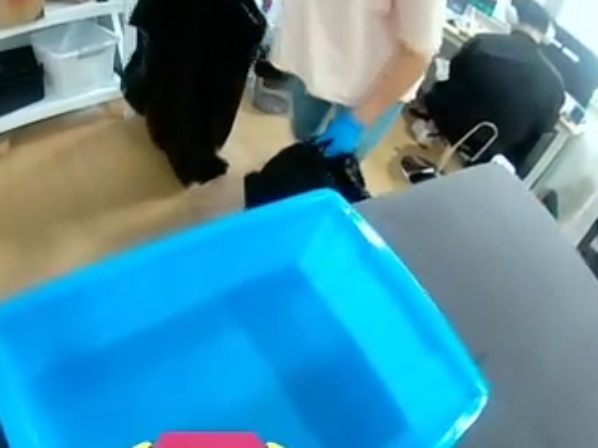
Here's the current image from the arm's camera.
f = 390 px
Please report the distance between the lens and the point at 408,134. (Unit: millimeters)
Maybe 2194 millimeters.

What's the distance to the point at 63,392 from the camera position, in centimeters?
It's roughly 16.7 centimeters from the lens.

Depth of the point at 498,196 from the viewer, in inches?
I'd say 20.4 inches.

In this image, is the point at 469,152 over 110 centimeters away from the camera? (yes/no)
Yes.

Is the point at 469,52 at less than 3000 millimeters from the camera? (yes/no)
Yes.

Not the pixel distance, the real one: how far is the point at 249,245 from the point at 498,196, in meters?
roughly 0.443 meters

